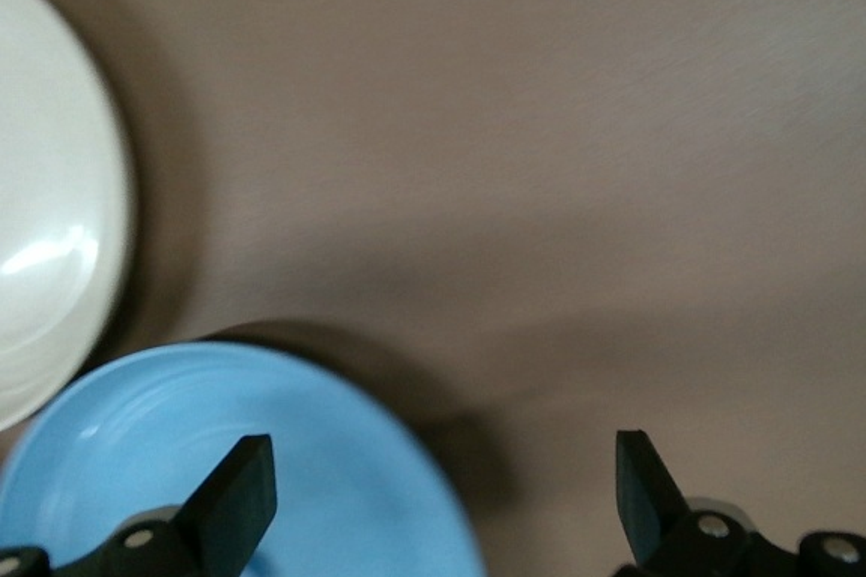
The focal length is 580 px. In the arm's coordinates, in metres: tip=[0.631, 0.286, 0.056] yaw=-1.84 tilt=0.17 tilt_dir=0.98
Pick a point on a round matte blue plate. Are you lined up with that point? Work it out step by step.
Round matte blue plate: pixel (131, 438)
Where the gripper would land: (481, 372)
Gap right in the image ≈ -0.143 m
Gap up in the image ≈ -0.029 m
Image right, in the arm's axes = (cos(yaw), sin(yaw)) = (cos(-1.84), sin(-1.84)) = (-0.266, -0.964)
Image up, in the arm's axes = (-sin(yaw), cos(yaw)) = (0.964, -0.266)
Move = gap right · image right + gap up · image up = -0.143 · (-0.266, -0.964) + (-0.029) · (0.964, -0.266) = (0.010, 0.146) m
Target = tip + move = (0.631, 0.286) + (0.010, 0.146) = (0.641, 0.432) m
Length of the move = √(0.010² + 0.146²) = 0.146 m
Lined up (within 0.02 m)? 0.146 ≥ 0.02, so no
